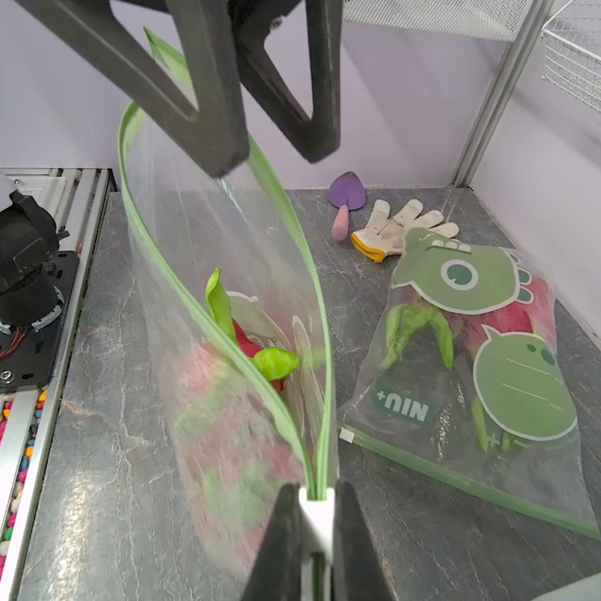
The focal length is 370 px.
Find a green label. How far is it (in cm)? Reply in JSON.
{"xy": [393, 401], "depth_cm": 38.8}
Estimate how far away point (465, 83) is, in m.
0.698
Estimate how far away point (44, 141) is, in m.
0.617
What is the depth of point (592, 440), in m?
0.445
